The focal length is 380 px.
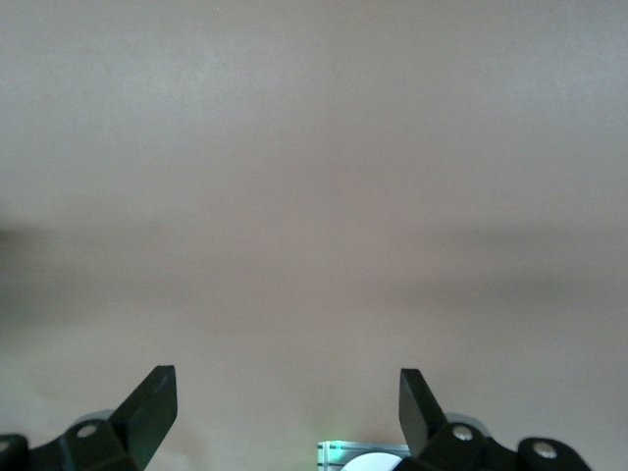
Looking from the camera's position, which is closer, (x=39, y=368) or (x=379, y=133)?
(x=379, y=133)

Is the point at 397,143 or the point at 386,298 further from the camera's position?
the point at 386,298

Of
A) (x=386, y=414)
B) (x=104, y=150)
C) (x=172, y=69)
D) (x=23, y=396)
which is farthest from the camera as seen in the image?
(x=23, y=396)

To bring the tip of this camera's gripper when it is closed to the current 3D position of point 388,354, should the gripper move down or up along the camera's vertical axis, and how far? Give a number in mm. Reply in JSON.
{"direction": "down", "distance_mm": 127}

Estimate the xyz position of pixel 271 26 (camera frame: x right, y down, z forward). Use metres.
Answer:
(-0.059, -0.273, 0.491)

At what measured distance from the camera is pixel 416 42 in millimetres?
484

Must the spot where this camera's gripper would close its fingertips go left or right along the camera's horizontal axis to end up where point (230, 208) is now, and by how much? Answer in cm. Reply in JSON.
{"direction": "left", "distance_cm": 11.7}

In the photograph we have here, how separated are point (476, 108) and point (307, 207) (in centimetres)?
26.4

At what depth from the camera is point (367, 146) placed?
0.52 metres

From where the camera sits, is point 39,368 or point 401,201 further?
point 39,368

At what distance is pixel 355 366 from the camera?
61.2cm

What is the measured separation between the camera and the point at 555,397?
0.59 meters

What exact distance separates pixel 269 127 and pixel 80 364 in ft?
1.71

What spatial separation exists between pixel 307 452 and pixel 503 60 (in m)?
0.68

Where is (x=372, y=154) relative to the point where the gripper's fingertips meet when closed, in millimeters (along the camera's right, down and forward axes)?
(88, -174, 363)

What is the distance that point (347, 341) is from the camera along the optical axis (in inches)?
23.75

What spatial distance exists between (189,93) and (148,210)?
0.18 metres

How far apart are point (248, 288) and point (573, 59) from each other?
541 millimetres

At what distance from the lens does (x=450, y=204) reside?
537mm

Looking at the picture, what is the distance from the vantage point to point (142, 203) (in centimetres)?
56.9

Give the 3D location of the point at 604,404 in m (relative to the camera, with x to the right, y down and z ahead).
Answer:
(0.452, 0.263, 0.590)

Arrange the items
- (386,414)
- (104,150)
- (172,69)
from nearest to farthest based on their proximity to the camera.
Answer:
1. (172,69)
2. (104,150)
3. (386,414)

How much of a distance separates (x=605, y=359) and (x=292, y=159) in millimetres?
560

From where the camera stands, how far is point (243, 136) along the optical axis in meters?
0.53

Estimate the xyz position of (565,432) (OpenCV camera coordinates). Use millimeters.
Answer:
(405, 317, 611)

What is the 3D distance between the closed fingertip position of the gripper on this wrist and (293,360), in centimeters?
47.7

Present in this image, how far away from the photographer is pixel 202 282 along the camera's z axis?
1.956 ft
